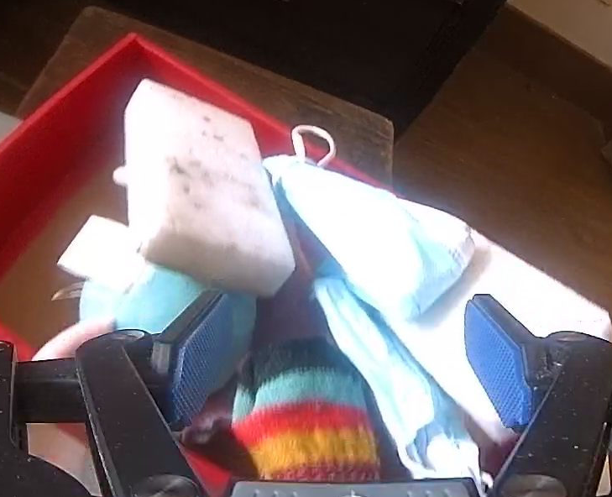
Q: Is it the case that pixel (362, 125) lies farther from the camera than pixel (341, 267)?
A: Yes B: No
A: A
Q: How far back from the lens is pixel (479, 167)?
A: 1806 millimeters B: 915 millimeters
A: B
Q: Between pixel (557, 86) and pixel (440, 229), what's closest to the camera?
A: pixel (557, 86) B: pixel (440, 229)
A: B
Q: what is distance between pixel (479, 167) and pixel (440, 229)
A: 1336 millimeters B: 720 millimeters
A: B
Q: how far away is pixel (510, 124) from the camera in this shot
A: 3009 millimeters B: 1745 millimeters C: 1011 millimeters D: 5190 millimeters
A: C
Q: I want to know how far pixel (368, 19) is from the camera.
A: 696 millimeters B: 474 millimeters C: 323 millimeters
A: A
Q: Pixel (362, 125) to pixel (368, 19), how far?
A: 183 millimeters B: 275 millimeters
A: B
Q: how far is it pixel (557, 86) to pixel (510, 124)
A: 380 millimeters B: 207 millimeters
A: B
